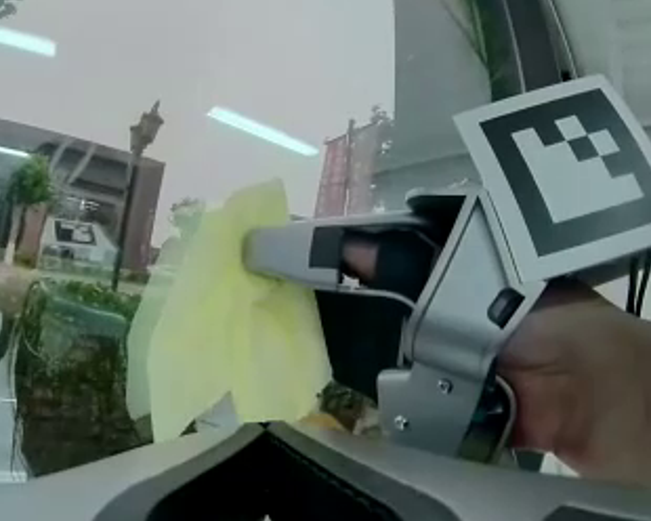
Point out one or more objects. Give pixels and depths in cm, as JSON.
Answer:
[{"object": "cloth", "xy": [221, 322], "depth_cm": 17.3}]

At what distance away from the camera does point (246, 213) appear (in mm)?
184

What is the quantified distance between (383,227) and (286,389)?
11.0cm

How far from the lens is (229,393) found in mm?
171

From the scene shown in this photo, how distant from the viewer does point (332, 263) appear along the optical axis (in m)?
0.146

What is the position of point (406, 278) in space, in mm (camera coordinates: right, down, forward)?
(35, 7, 137)

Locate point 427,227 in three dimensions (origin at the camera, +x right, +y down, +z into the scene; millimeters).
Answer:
(42, -13, 131)

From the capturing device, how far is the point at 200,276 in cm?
16.8

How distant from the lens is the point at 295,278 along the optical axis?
157 mm

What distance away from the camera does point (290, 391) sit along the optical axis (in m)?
0.180

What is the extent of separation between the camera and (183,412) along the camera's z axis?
0.509ft

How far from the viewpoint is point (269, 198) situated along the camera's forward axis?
0.192m
